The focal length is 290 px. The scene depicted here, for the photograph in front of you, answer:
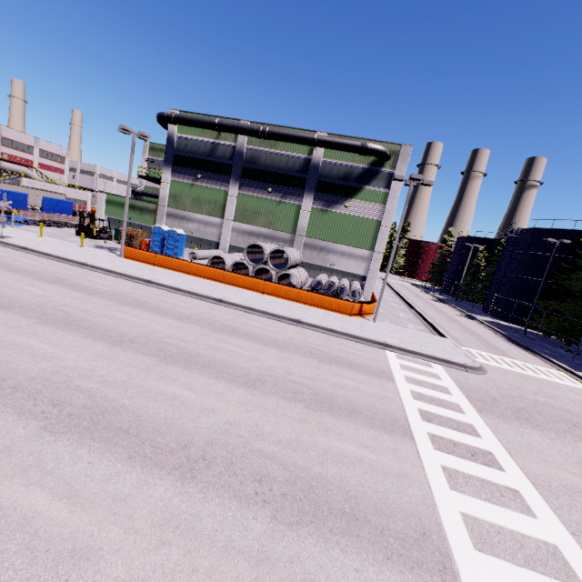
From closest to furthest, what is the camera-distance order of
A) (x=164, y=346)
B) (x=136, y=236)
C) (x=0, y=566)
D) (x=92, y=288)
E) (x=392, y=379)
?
1. (x=0, y=566)
2. (x=164, y=346)
3. (x=392, y=379)
4. (x=92, y=288)
5. (x=136, y=236)

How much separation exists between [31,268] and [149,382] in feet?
46.5

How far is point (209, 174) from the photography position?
3111 cm

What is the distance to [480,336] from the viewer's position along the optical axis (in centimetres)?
2548

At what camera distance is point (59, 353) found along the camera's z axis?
8.81 m

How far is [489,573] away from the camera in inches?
197

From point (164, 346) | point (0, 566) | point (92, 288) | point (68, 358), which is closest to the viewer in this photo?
point (0, 566)

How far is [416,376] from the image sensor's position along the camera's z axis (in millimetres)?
13148

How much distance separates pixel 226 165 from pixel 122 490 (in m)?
30.7

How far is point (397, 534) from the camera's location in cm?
536

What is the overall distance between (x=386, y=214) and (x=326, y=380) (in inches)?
849

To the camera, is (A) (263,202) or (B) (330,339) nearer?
(B) (330,339)

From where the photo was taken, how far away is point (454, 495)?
6598 millimetres

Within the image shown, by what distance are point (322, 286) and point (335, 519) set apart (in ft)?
64.2

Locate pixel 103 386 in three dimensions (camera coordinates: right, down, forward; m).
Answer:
(-4.99, 2.53, 7.73)

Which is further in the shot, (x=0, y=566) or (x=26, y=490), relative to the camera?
(x=26, y=490)

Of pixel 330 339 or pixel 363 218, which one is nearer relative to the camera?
pixel 330 339

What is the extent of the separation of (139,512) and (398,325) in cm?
2120

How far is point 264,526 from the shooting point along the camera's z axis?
4.98m

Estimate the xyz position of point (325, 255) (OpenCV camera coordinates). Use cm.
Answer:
(349, -358, 2978)

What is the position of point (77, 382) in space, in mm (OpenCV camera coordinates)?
(-5613, 2406, 7660)

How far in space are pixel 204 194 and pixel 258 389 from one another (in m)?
27.5

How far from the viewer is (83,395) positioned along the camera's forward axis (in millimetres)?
7223
